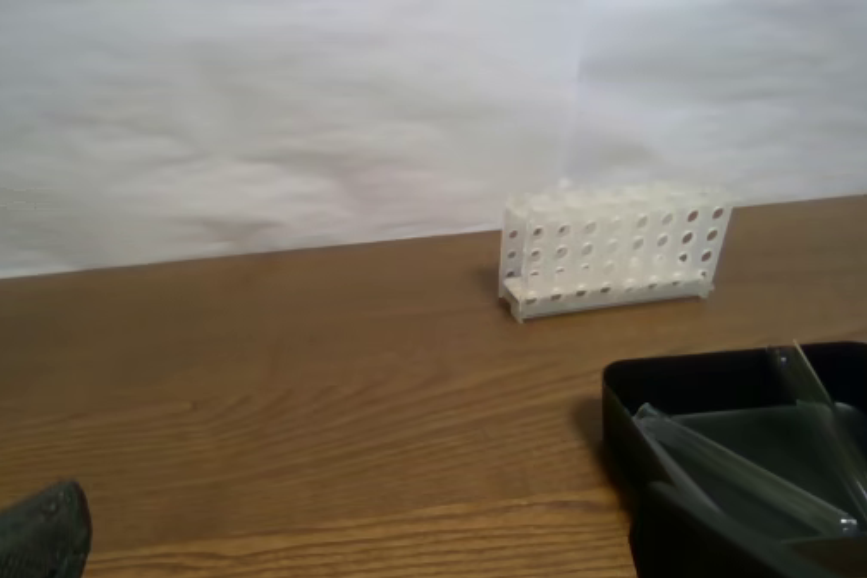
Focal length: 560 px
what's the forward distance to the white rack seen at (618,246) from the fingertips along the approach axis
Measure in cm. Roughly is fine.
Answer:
37 cm more.
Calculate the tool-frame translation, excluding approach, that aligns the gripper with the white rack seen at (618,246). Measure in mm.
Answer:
Move the gripper 203 mm right and 80 mm down.
